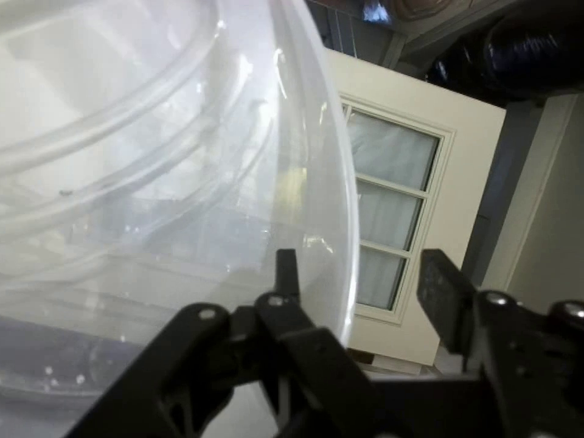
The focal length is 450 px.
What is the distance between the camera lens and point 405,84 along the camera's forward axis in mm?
1296

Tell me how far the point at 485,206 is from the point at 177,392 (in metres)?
2.13

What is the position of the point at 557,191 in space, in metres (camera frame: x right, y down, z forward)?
(1.014, -0.103, 1.733)

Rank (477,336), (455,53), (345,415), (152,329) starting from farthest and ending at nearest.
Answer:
(455,53) > (152,329) > (477,336) > (345,415)

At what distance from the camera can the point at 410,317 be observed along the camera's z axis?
1.43m

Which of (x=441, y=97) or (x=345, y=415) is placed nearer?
(x=345, y=415)

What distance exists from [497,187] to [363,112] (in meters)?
0.99

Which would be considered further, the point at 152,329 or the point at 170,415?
the point at 152,329

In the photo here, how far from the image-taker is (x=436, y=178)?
1345 millimetres

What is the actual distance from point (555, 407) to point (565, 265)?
177.9 cm

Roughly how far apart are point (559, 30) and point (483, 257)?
959mm

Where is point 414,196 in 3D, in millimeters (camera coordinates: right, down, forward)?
(371, -69, 1364)

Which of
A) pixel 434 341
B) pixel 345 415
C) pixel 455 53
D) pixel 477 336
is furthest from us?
pixel 455 53

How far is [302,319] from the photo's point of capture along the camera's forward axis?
0.12 metres

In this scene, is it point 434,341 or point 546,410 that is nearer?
point 546,410

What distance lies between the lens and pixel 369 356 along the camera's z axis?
1.47 meters

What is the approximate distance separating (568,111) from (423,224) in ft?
3.00

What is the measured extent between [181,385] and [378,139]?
1.29 m

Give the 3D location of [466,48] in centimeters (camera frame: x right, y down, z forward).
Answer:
(73.1, -71.8, 190.0)

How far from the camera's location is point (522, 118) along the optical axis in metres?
1.91

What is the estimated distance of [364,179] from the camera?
4.413ft

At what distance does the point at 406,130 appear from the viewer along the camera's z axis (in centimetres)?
133.4

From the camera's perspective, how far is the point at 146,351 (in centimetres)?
10.1
